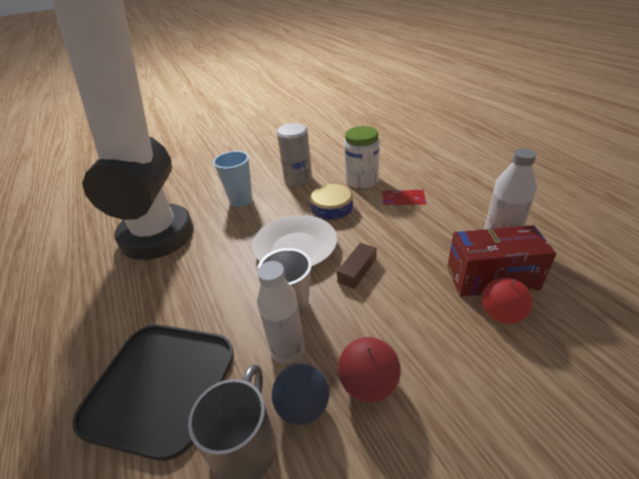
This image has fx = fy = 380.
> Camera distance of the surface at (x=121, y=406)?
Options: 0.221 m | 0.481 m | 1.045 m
0.481 m
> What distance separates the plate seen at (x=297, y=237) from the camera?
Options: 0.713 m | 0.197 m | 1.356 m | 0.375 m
0.713 m
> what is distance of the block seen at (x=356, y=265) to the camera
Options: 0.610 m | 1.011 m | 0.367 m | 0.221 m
0.610 m
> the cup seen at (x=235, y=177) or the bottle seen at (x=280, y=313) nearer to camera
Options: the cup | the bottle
the bottle
